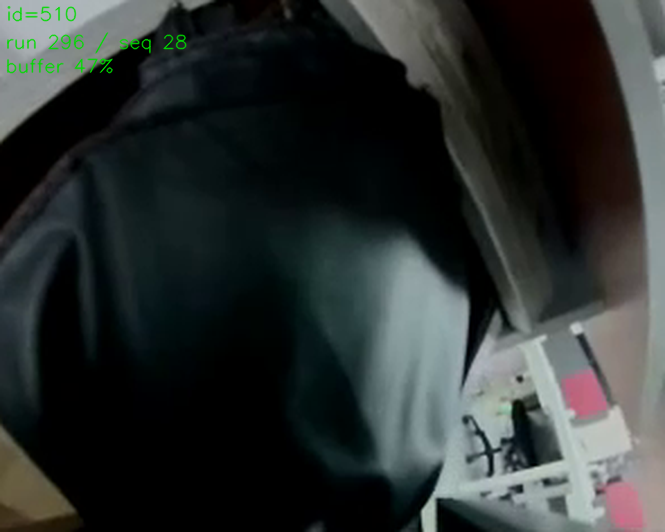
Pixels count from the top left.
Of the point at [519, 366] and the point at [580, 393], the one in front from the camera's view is the point at [580, 393].
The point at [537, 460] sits 2.10m from the camera.
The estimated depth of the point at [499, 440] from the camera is 2.57m.
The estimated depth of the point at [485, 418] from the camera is 2.75m.
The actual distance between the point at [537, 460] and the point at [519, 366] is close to 0.78m.
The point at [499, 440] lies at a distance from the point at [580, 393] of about 0.98m.
